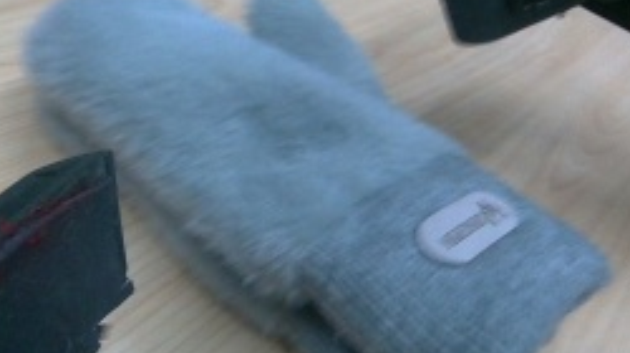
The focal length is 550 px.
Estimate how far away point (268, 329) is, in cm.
18.0
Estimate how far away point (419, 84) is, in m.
0.320
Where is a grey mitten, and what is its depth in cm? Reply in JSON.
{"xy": [364, 228], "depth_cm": 16.0}
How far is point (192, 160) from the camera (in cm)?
17.9
